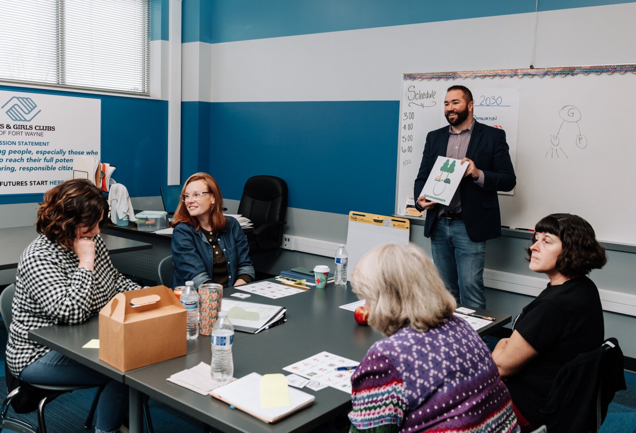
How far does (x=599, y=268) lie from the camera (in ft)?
6.82

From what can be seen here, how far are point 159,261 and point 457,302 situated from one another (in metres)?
2.54

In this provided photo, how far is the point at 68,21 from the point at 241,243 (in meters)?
3.30

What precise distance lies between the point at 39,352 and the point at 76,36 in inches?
156

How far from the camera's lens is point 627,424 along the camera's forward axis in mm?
3012

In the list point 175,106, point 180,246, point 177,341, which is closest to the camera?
point 177,341

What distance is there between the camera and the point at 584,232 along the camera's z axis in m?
2.10

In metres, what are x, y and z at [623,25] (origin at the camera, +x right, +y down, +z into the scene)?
(1.93, -1.21, 3.51)

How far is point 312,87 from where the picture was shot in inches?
201

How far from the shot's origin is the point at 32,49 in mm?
4879

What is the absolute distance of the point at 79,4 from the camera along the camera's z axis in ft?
17.0

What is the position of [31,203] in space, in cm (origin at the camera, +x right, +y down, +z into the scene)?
(-253, -12, 489)

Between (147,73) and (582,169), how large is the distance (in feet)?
14.1

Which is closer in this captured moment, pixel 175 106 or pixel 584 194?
pixel 584 194

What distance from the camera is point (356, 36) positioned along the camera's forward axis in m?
4.78

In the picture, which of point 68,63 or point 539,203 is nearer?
point 539,203

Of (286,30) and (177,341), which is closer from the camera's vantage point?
(177,341)

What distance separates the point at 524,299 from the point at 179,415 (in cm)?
252

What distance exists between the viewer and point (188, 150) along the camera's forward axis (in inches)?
233

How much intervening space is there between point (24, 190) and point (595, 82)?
4578 mm

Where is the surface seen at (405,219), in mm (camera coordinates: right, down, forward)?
(709, 24, 4504)

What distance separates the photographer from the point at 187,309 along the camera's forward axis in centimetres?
202

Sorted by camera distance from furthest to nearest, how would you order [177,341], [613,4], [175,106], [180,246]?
[175,106]
[613,4]
[180,246]
[177,341]
